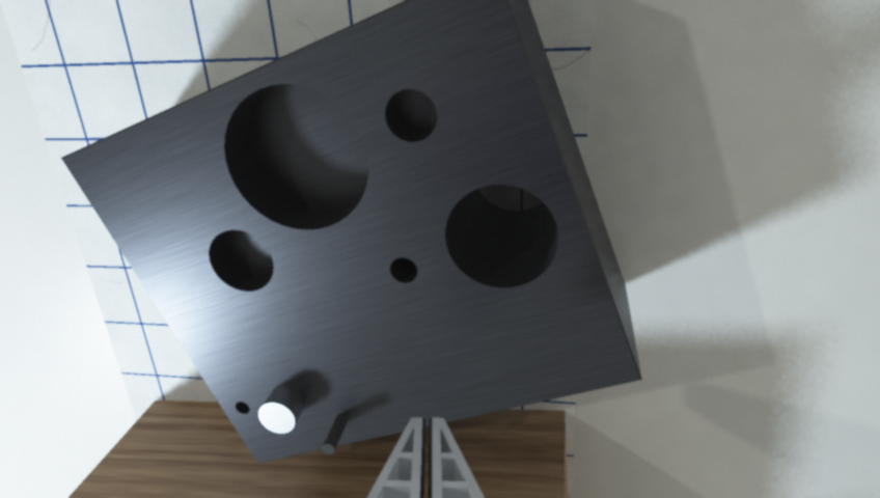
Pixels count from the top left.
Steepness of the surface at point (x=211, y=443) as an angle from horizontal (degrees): 90 degrees
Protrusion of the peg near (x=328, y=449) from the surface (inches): 0.6 inches
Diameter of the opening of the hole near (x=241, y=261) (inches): 0.9 inches
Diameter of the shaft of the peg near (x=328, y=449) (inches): 0.2 inches
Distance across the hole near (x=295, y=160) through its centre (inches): 1.7 inches
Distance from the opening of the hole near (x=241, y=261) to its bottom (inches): 0.4 inches
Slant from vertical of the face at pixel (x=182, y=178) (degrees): 90 degrees
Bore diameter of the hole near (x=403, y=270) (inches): 0.3 inches
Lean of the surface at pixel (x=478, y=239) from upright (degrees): 0 degrees
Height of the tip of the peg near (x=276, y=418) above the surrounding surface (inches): 0.4 inches
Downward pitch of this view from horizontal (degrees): 63 degrees
